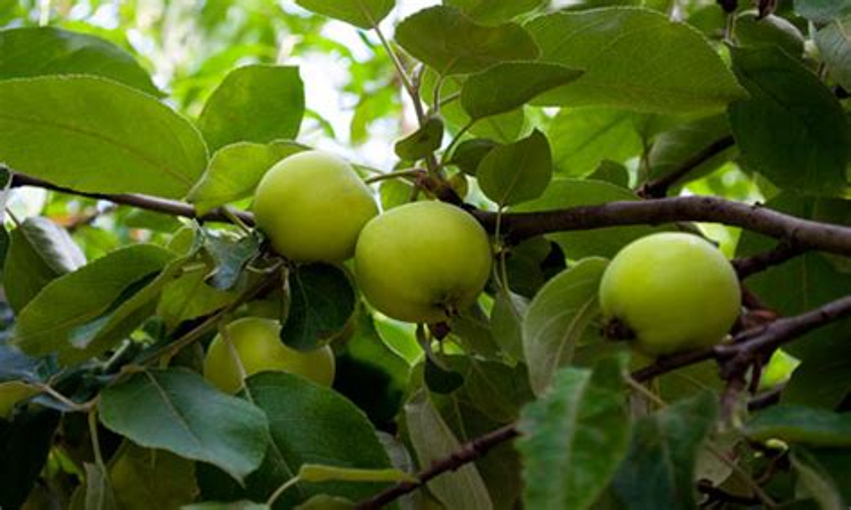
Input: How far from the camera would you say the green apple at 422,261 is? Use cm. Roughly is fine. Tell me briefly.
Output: Approximately 76 cm.
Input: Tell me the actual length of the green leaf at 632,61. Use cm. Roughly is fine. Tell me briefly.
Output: It measures roughly 10 cm.
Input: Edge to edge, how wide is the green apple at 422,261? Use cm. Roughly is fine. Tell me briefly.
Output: About 6 cm.
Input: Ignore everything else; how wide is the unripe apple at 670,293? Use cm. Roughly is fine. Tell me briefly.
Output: Close to 5 cm.
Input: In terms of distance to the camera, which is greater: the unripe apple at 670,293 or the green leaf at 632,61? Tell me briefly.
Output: The green leaf is the more distant one.
